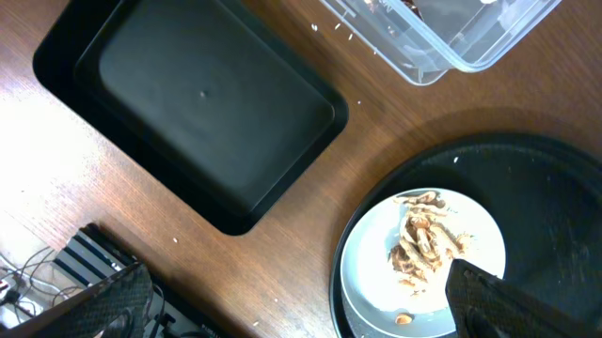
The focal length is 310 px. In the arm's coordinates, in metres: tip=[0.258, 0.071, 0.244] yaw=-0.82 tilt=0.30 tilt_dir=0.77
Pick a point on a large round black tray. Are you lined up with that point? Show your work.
Large round black tray: at (551, 207)
Where the gripper would land: (302, 164)
Gap right in the picture ≈ 0.287 m
Gap up in the picture ≈ -0.047 m
Picture right, in the arm's axes = (cos(yaw), sin(yaw)) = (cos(-0.82), sin(-0.82)) = (0.682, -0.731)
Picture up, in the arm's axes = (-sin(yaw), cos(yaw)) = (0.731, 0.682)
Move = gap right × picture right + gap up × picture up = 0.287 × (0.682, -0.731) + (-0.047) × (0.731, 0.682) = (0.161, -0.242) m
New position = tip + move = (0.258, 0.071) + (0.161, -0.242) = (0.419, -0.171) m
Distance to move = √(0.161² + (-0.242)²) = 0.291 m
Lined up (within 0.02 m)? 0.291 ≥ 0.02, so no
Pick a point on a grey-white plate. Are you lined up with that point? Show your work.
Grey-white plate: at (377, 272)
Where the gripper would land: (302, 164)
Gap right in the picture ≈ 0.090 m
Gap up in the picture ≈ -0.131 m
Picture right, in the arm's axes = (cos(yaw), sin(yaw)) = (cos(-0.82), sin(-0.82)) = (0.682, -0.731)
Picture up, in the arm's axes = (-sin(yaw), cos(yaw)) = (0.731, 0.682)
Move = gap right × picture right + gap up × picture up = 0.090 × (0.682, -0.731) + (-0.131) × (0.731, 0.682) = (-0.034, -0.155) m
New position = tip + move = (0.258, 0.071) + (-0.034, -0.155) = (0.224, -0.084) m
Distance to move = √((-0.034)² + (-0.155)²) = 0.159 m
Lined up (within 0.02 m)? 0.159 ≥ 0.02, so no
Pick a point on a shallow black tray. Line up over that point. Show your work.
Shallow black tray: at (208, 103)
Where the gripper would land: (302, 164)
Gap right in the picture ≈ -0.105 m
Gap up in the picture ≈ 0.065 m
Picture right, in the arm's axes = (cos(yaw), sin(yaw)) = (cos(-0.82), sin(-0.82)) = (0.682, -0.731)
Picture up, in the arm's axes = (-sin(yaw), cos(yaw)) = (0.731, 0.682)
Move = gap right × picture right + gap up × picture up = -0.105 × (0.682, -0.731) + 0.065 × (0.731, 0.682) = (-0.024, 0.121) m
New position = tip + move = (0.258, 0.071) + (-0.024, 0.121) = (0.234, 0.192) m
Distance to move = √((-0.024)² + 0.121²) = 0.123 m
Lined up before moving (within 0.02 m)? 0.123 ≥ 0.02, so no
